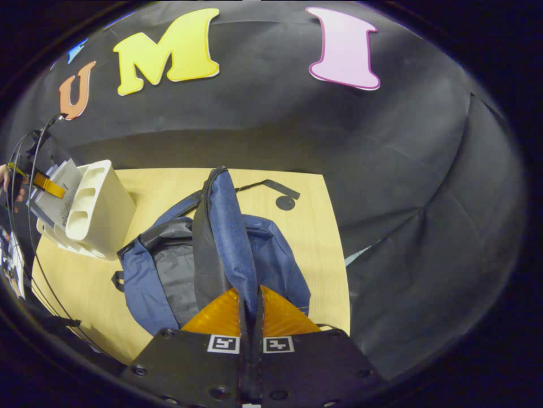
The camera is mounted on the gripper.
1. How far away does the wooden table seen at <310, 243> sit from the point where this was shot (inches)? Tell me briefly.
From where the picture was taken, the wooden table seen at <310, 243> is about 19.0in away.
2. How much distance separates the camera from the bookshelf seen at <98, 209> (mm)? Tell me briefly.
From the viewpoint of this photo, the bookshelf seen at <98, 209> is 301mm away.
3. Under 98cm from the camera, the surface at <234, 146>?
Yes.
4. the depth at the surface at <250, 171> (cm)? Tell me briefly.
Looking through the camera, the surface at <250, 171> is about 64.2cm away.
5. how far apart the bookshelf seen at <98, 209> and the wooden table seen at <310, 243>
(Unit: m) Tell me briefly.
Between the bookshelf seen at <98, 209> and the wooden table seen at <310, 243>, the distance is 0.559m.
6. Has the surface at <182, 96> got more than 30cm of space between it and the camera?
Yes.
